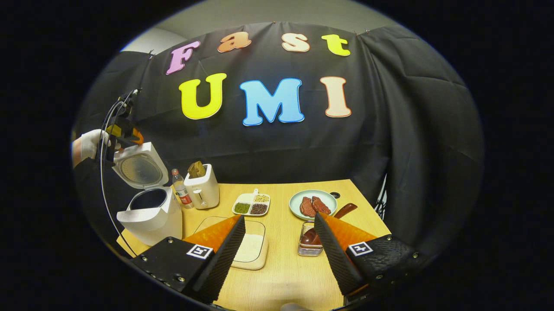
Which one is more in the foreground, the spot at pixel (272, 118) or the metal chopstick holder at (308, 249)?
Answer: The metal chopstick holder at (308, 249).
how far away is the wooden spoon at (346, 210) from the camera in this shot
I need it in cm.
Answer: 31.2 centimeters.
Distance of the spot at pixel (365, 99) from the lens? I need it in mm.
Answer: 683 millimeters.
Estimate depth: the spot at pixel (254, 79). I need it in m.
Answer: 0.667 meters.
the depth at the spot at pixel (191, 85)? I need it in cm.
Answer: 63.9 centimeters.
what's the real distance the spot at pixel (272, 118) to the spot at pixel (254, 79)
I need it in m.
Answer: 0.284 meters.
